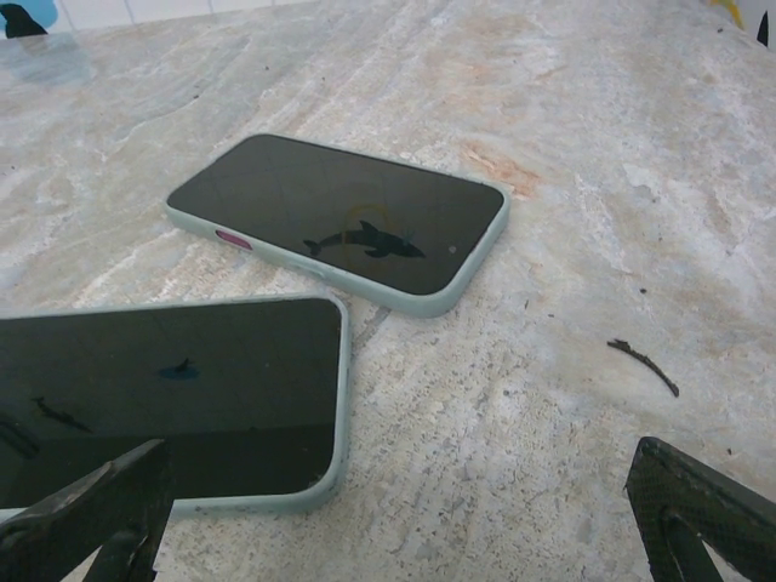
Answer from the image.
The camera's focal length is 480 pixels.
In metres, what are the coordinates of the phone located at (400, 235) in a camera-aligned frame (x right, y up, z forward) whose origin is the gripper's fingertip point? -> 0.001, 0.056, 0.090
